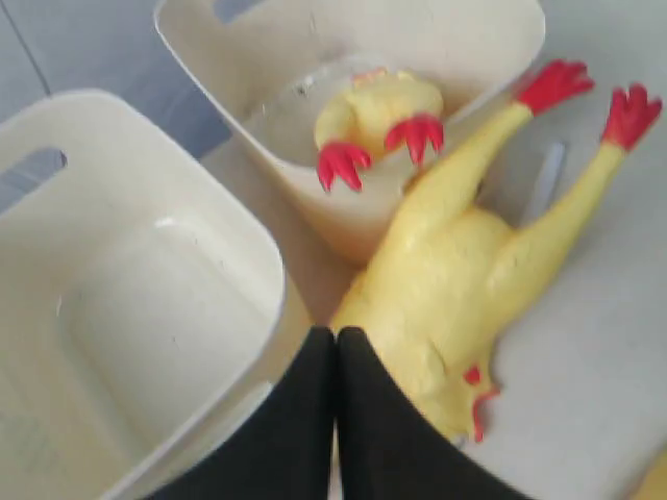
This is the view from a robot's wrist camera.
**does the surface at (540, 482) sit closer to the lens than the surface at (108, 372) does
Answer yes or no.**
yes

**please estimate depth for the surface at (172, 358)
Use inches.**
14.7 inches

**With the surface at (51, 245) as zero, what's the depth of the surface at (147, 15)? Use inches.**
3.7 inches

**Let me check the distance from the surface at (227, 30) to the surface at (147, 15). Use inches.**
4.7 inches

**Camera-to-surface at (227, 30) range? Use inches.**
16.6 inches

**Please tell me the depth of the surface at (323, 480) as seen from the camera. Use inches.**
2.5 inches

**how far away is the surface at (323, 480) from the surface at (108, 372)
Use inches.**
14.3 inches

